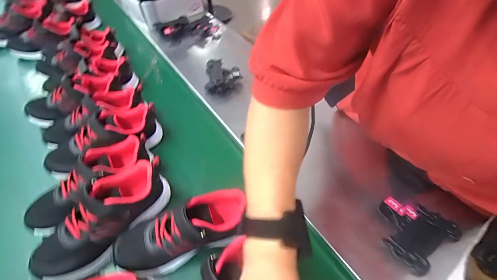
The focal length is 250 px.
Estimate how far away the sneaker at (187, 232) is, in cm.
38.0
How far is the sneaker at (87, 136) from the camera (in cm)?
50.9
